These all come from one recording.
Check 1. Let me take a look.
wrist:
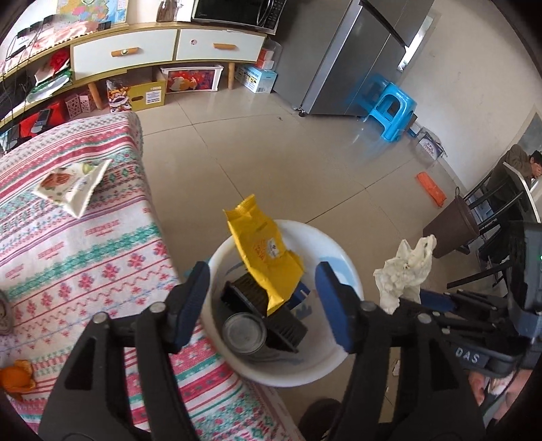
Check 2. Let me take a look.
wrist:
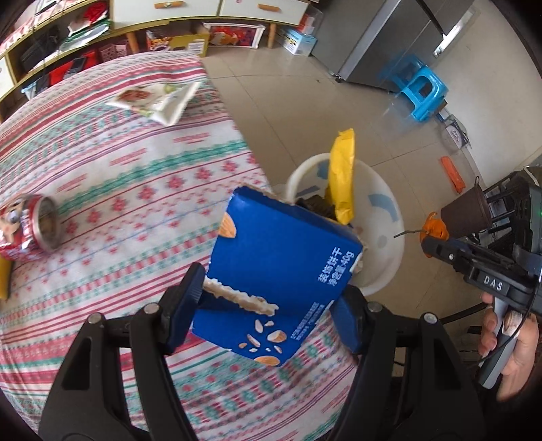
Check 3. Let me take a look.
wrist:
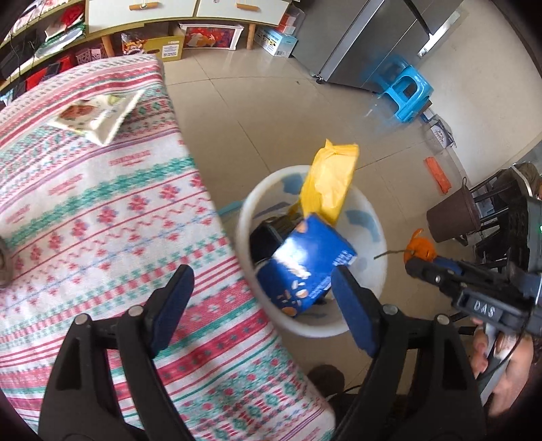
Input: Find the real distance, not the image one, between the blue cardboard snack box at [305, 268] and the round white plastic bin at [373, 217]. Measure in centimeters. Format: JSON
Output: {"answer_cm": 12.7}
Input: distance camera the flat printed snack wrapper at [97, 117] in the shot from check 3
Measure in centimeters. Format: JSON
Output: {"answer_cm": 13.5}
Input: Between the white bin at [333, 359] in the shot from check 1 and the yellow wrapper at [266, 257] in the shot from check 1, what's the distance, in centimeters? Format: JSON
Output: {"answer_cm": 13.7}
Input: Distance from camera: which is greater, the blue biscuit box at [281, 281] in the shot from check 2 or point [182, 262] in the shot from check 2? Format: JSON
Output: {"answer": "point [182, 262] in the shot from check 2"}
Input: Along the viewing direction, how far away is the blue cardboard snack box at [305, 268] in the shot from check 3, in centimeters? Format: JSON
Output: {"answer_cm": 17.5}
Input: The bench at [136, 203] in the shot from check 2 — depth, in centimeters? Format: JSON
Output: {"answer_cm": 15.6}
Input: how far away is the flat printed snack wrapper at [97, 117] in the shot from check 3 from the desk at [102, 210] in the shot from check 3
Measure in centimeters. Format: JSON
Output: {"answer_cm": 9.4}
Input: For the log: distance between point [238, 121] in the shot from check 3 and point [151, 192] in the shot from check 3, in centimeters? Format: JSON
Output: {"answer_cm": 57.4}
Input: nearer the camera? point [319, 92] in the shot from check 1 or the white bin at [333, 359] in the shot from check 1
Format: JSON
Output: {"answer": "white bin at [333, 359] in the shot from check 1"}
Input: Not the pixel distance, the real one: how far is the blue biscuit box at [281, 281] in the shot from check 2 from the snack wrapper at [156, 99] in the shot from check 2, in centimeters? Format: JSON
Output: {"answer_cm": 23.0}
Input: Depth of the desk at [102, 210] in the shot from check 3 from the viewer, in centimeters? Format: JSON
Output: {"answer_cm": 12.8}
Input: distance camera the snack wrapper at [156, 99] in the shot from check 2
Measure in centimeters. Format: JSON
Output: {"answer_cm": 19.1}
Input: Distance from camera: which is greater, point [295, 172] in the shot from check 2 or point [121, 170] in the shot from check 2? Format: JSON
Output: {"answer": "point [295, 172] in the shot from check 2"}
